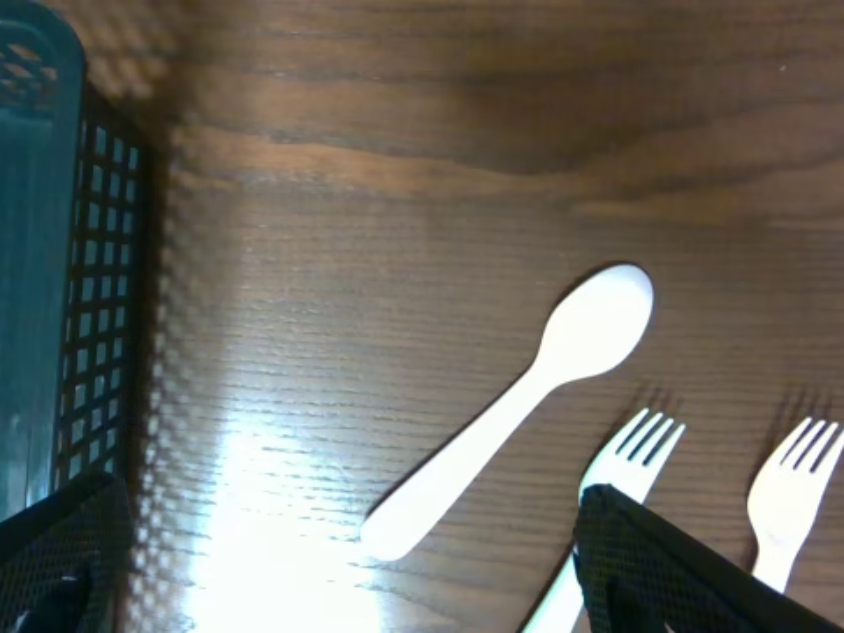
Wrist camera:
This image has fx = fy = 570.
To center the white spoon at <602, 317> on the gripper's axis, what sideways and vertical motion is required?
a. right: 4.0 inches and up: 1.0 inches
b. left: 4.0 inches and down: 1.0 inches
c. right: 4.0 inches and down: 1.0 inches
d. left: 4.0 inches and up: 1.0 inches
c.
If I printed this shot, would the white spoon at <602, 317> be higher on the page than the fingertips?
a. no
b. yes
b.
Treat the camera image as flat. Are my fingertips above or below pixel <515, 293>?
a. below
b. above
a.
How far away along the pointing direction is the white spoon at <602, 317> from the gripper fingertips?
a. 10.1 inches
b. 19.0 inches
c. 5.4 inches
c.
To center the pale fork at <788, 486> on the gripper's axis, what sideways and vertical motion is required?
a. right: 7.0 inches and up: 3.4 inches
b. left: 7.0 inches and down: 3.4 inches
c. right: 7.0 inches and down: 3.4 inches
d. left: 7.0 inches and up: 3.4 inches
c.
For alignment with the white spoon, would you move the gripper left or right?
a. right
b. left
a.
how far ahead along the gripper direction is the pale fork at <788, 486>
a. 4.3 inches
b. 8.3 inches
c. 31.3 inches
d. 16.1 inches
a.
